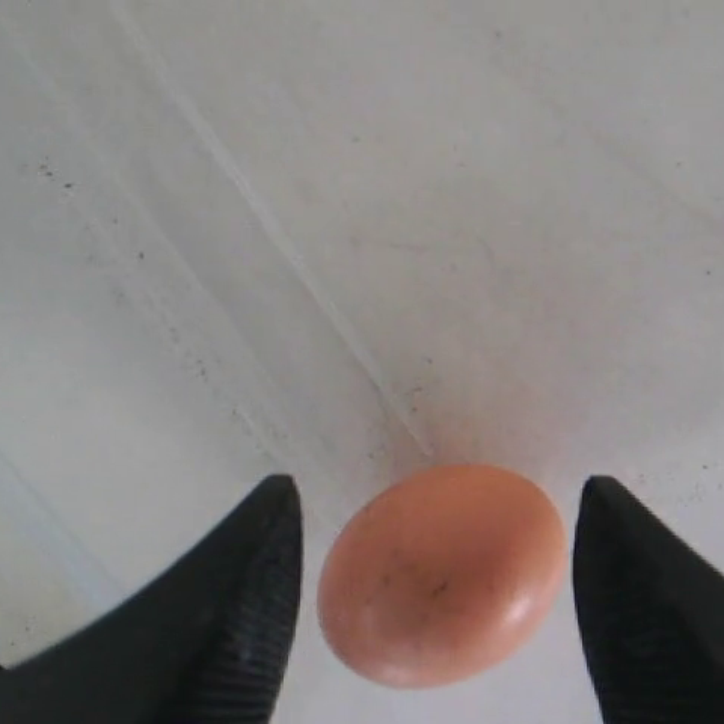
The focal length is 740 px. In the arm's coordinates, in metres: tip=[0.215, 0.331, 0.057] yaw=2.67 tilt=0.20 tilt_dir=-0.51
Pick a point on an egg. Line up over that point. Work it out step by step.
Egg: at (444, 573)
Going straight down, the gripper lands at: (486, 397)
Offset right in the picture ≈ -0.001 m
Offset up in the picture ≈ -0.020 m
Picture right, in the arm's axes = (cos(yaw), sin(yaw)) = (cos(2.67), sin(2.67)) = (-0.891, 0.454)
Picture up, in the arm's axes = (-sin(yaw), cos(yaw)) = (-0.454, -0.891)
Move = offset right × picture right + offset up × picture up = -0.001 × (-0.891, 0.454) + (-0.020) × (-0.454, -0.891) = (0.010, 0.017) m
New position = tip + move = (0.215, 0.331) + (0.010, 0.017) = (0.225, 0.348) m
Distance to move = √(0.010² + 0.017²) = 0.01972 m
Lined up before moving (within 0.02 m)? 0.01972 < 0.02, so yes
